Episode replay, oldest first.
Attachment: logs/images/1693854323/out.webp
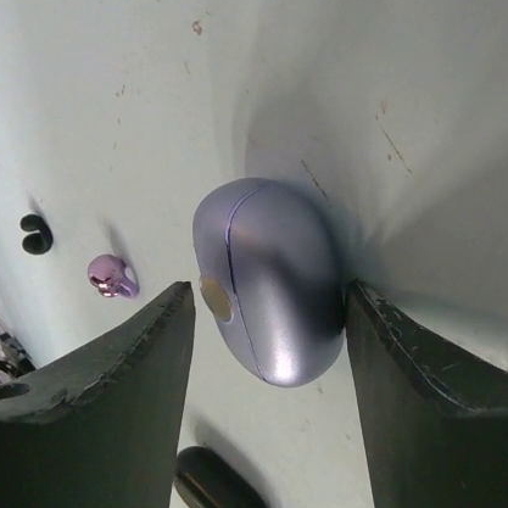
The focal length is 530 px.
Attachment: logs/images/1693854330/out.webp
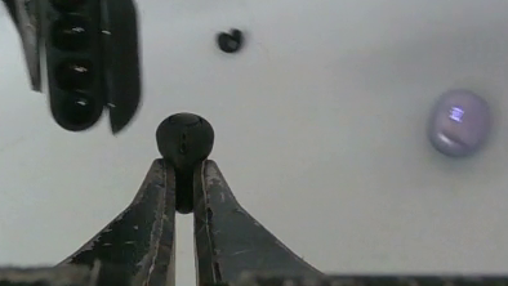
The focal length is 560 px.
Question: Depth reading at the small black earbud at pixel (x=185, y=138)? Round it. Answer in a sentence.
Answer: The small black earbud at pixel (x=185, y=138) sits 14 cm from the camera.

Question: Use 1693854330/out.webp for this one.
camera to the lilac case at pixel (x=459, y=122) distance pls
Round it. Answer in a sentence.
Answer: Relative to the camera, the lilac case at pixel (x=459, y=122) sits at a depth of 48 cm.

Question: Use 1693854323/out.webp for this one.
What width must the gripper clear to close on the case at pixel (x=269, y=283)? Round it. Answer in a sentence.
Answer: To grasp the case at pixel (x=269, y=283), the gripper must open about 4 cm.

